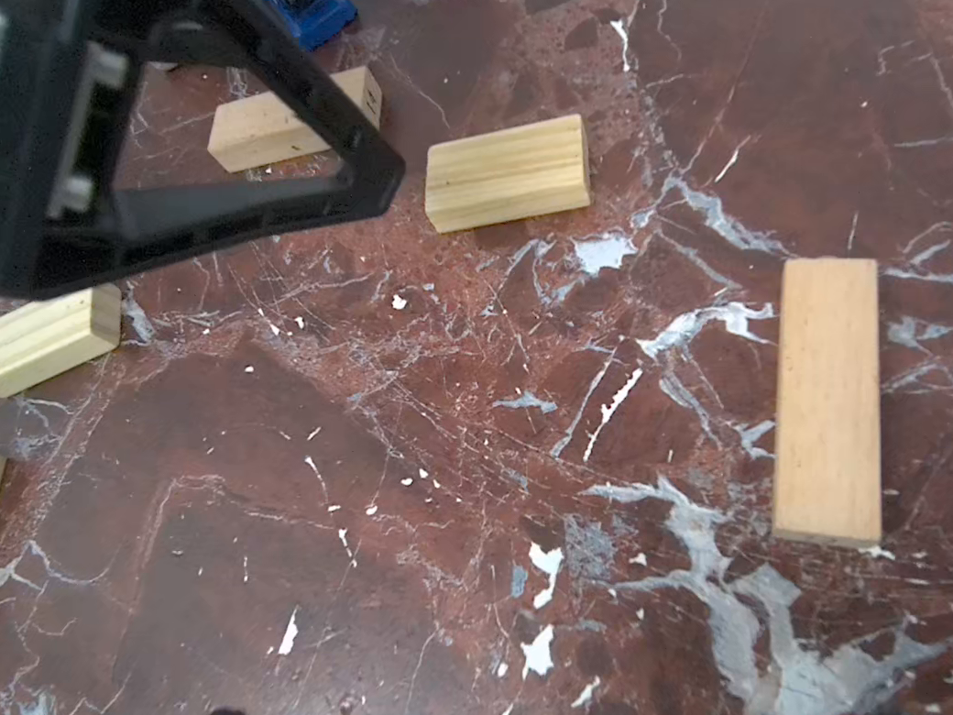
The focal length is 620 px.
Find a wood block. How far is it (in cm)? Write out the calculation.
Location: (829, 357)
Endpoints: (827, 258), (827, 542)
Span in pixels = 542 - 258 = 284 px
Real span ~ 7.7 cm
Distance = focal length * real span / span in pixels = 620 * 7.7 / 284 = 16.8 cm
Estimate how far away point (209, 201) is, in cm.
13.0
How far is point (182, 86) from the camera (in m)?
0.32
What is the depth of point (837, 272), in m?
0.18
